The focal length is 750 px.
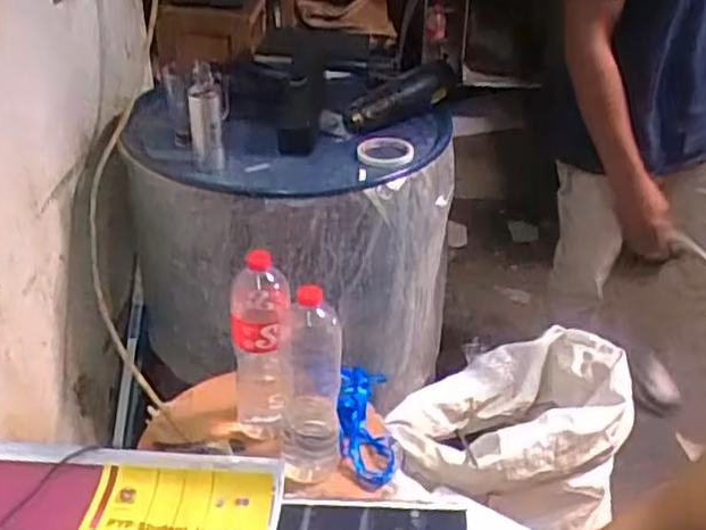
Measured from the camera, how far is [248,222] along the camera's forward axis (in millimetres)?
1129

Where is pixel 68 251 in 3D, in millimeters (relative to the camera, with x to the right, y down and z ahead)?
(-466, -21, 1258)

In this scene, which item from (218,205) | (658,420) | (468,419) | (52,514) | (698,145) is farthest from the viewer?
(658,420)

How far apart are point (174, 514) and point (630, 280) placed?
1418 millimetres

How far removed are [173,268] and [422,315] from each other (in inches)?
18.13

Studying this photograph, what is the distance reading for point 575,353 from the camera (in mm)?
1504

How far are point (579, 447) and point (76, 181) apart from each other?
0.95 metres

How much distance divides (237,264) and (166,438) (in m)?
0.28

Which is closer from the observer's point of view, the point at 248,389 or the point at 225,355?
the point at 248,389

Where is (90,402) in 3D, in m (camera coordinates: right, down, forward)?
(-0.459, 0.240, 1.338)

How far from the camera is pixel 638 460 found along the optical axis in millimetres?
2106

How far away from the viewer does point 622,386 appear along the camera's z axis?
136.7 cm

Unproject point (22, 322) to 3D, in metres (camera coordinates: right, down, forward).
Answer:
(-0.475, 0.082, 1.103)

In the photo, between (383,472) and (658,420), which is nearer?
(383,472)

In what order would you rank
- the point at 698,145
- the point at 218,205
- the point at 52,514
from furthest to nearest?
the point at 698,145, the point at 218,205, the point at 52,514

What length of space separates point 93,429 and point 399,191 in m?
0.68

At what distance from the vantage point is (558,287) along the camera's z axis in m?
1.80

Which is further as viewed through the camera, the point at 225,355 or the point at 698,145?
the point at 698,145

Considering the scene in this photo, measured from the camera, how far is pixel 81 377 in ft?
4.33

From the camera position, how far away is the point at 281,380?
1.12 m

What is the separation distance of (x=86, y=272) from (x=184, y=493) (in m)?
0.65

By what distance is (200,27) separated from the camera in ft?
7.56

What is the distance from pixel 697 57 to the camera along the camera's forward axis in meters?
1.59
